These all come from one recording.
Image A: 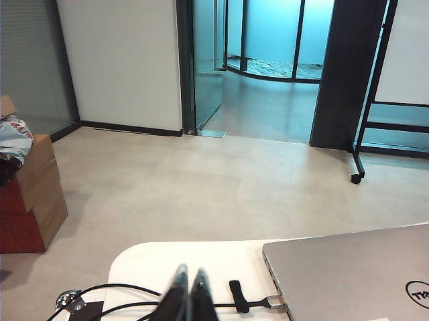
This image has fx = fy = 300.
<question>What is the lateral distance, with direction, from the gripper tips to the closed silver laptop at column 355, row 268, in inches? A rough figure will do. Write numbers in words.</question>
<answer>seven inches right</answer>
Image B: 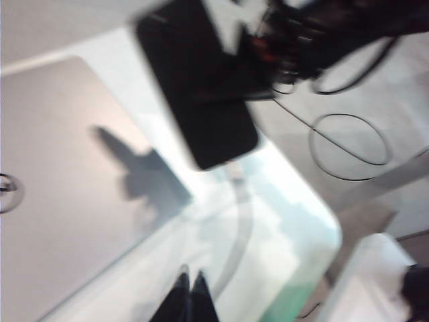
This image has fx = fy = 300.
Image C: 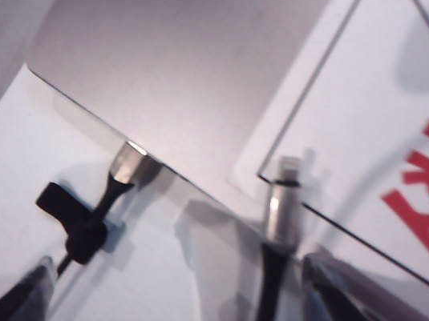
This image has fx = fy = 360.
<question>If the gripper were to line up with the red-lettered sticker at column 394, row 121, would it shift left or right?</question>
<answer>right</answer>
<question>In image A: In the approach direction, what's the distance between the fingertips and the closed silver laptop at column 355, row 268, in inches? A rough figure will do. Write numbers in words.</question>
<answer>eight inches</answer>
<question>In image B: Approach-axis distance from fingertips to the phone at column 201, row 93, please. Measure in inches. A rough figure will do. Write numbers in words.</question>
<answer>nine inches</answer>
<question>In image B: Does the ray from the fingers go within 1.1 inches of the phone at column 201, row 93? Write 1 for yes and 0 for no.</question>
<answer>1</answer>
